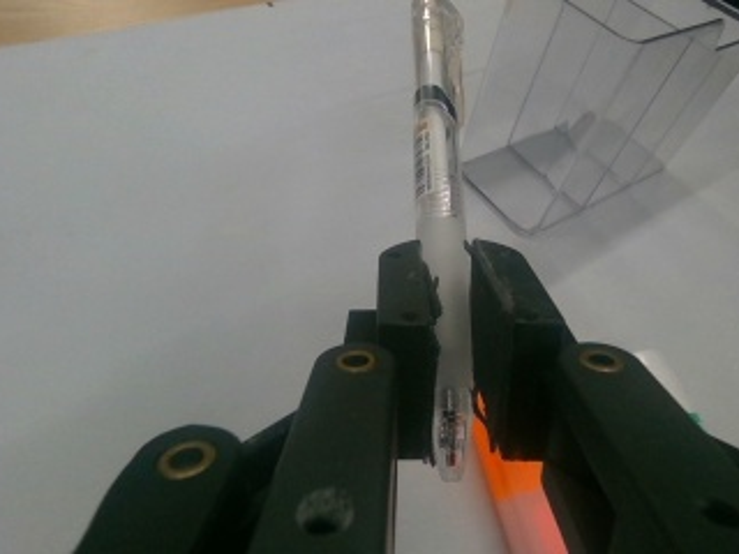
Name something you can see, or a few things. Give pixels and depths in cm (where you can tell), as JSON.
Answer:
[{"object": "clear pen", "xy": [437, 139]}, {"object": "clear divided box", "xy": [601, 109]}, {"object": "orange highlighter", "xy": [511, 495], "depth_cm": 15.5}]

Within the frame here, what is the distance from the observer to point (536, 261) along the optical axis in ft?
0.77

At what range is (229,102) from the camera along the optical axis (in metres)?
0.28

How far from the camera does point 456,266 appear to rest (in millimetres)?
100

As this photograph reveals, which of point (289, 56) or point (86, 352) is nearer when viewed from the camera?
point (86, 352)

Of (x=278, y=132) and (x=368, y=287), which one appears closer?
(x=368, y=287)

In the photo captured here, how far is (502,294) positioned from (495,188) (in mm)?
174

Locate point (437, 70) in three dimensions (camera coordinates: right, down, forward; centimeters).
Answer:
(2.0, -6.0, 14.5)

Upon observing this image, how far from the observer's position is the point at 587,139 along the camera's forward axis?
0.649ft

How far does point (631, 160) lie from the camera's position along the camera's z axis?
247mm

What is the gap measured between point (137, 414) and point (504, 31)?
202 mm

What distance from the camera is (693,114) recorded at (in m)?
0.25

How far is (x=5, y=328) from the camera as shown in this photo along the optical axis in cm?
18.5

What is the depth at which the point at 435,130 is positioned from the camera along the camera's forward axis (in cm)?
12.6

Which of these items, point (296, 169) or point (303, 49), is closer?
point (296, 169)

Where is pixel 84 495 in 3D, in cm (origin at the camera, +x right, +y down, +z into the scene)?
(-8.6, 6.6, 15.5)

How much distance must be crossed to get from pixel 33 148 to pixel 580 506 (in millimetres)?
272

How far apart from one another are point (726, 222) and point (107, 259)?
0.31 m
